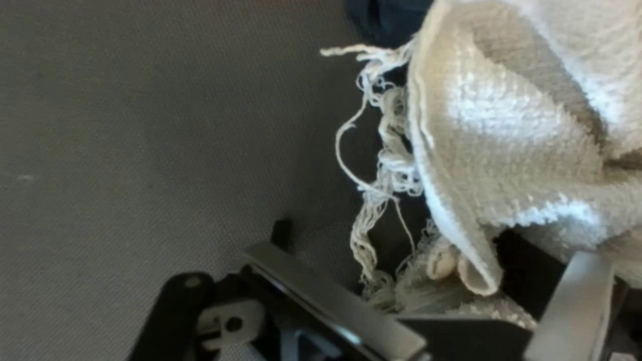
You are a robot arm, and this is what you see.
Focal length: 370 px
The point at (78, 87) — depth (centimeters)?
14.7 centimeters.

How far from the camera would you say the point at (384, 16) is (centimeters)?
13.1 centimeters.

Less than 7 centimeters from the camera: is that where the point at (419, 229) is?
No.

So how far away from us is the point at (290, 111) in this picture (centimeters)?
15.2 centimeters.

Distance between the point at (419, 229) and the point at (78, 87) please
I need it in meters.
0.151 meters.

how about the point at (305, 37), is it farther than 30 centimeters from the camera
No.

